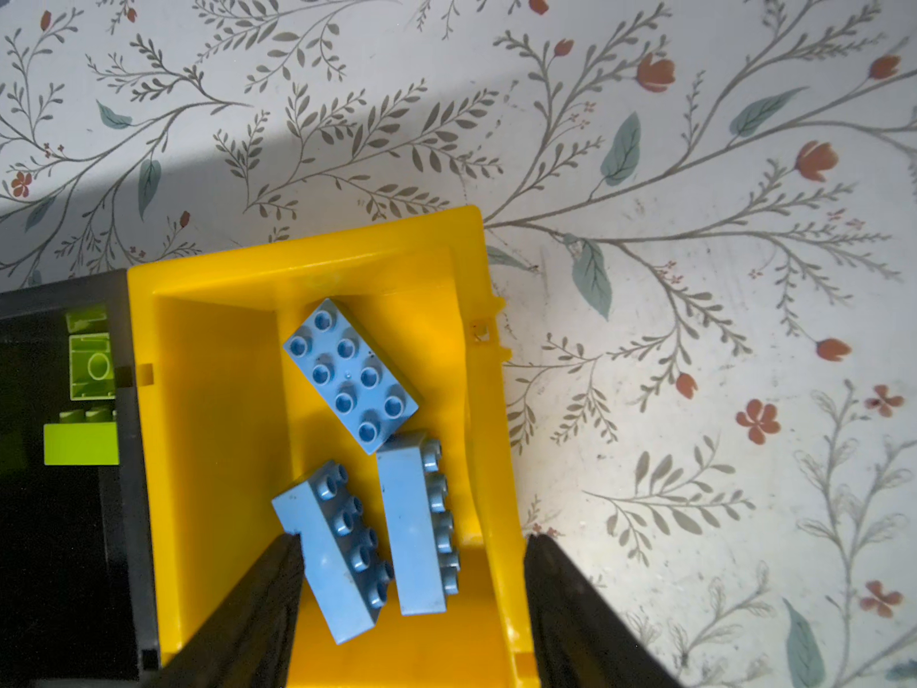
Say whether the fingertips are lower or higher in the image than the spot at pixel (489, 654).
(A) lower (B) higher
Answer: B
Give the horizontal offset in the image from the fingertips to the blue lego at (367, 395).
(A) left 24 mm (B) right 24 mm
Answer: A
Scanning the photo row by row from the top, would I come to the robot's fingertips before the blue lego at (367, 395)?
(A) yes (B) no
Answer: B
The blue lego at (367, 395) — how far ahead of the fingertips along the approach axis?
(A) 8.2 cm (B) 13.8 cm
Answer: A
